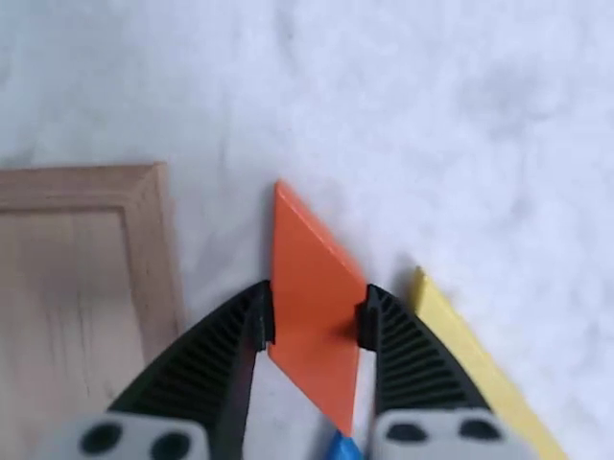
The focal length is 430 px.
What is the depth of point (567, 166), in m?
0.11
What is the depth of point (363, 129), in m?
0.11
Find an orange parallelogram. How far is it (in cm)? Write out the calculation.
Position in the image: (318, 285)
Endpoints: (274, 307), (354, 310)
Apparent size = √((354 − 274)² + (310 − 307)²) = 80 px
Physical size ≈ 2.2 cm
Distance = focal length × physical size ÷ apparent size = 430 × 2.2 ÷ 80 = 11.8 cm
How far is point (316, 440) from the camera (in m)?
0.14
